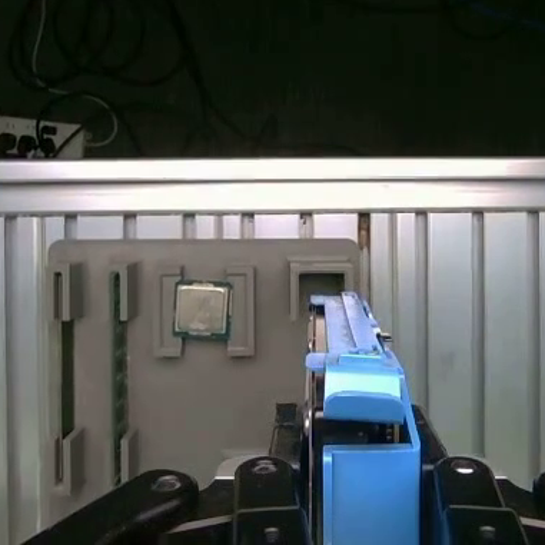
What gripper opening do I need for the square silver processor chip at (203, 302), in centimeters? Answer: 3.4
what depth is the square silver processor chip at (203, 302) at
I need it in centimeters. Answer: 36.3
